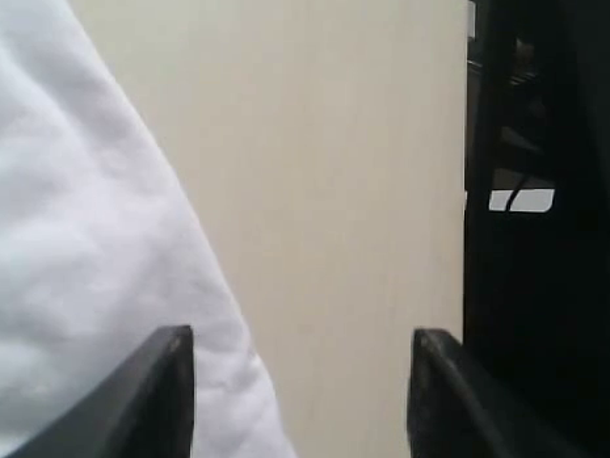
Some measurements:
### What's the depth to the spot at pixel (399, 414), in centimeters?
22.9

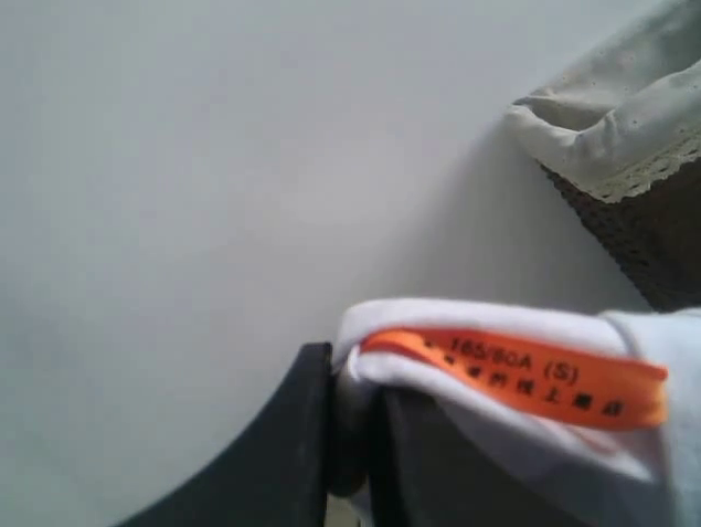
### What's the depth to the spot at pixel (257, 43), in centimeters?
54.1

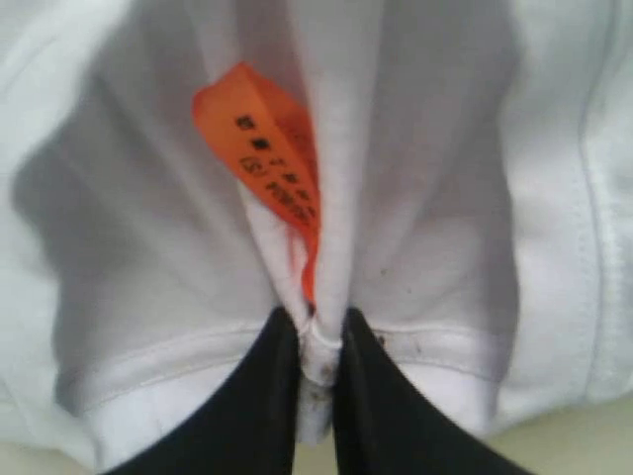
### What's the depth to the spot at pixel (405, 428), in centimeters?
6.9

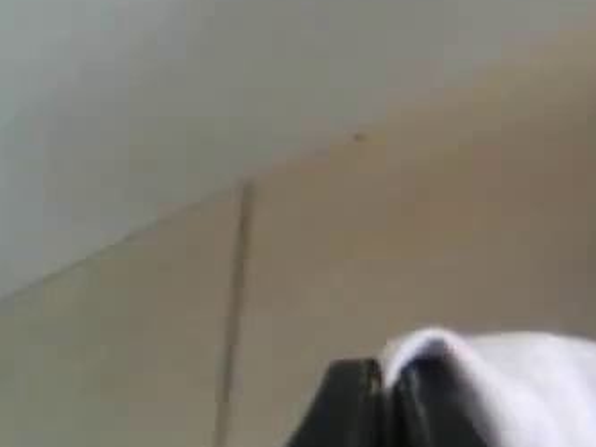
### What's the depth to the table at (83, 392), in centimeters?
80.9

